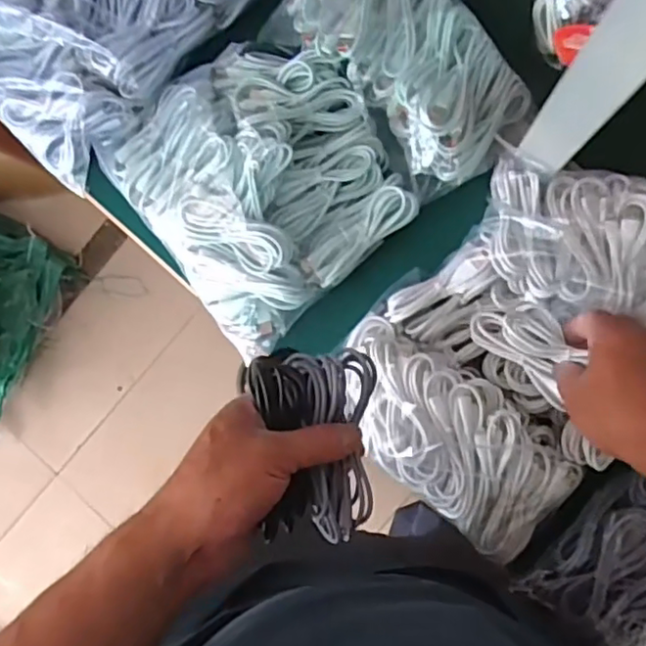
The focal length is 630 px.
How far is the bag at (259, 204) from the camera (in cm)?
58.9
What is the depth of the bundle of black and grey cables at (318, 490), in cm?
40.0
